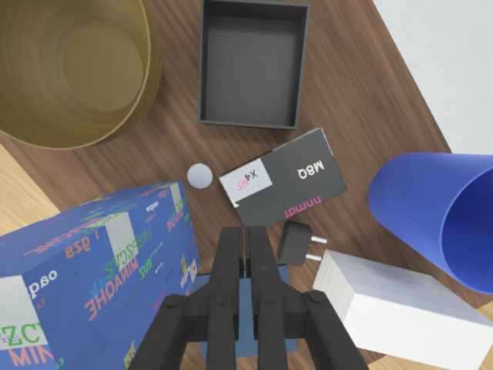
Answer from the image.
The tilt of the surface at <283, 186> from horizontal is 0°.
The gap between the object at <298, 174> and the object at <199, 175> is 1.0 centimeters.
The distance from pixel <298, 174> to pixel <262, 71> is 9.7 centimeters.
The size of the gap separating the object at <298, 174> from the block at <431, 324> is 5.9 centimeters.
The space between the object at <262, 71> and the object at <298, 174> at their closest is 0.7 centimeters.
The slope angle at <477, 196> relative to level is 88°.
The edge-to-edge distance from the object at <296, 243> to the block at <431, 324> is 0.7 centimeters.
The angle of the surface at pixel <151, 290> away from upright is 0°.
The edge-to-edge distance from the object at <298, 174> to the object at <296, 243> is 1.1 centimeters.
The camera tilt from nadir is 11°.
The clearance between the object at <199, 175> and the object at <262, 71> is 3.7 centimeters.
